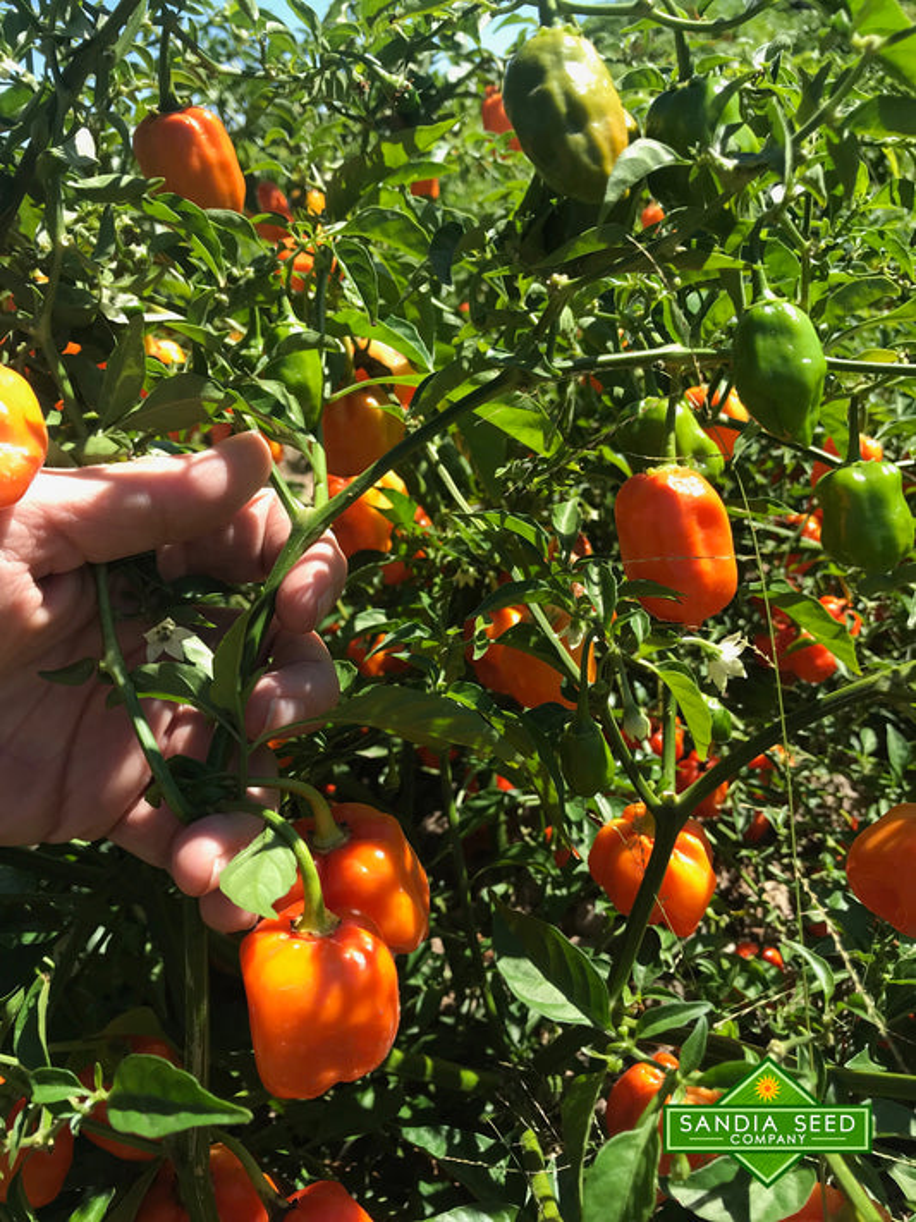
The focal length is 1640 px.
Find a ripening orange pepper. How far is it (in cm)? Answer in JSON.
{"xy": [317, 1002], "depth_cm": 45.4}
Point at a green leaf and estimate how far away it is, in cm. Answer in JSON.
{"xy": [415, 717], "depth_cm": 46.8}
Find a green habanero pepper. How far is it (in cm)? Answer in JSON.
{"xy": [566, 112], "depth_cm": 41.5}
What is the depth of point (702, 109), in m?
0.424
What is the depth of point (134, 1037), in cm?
53.2
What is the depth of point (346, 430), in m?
0.593
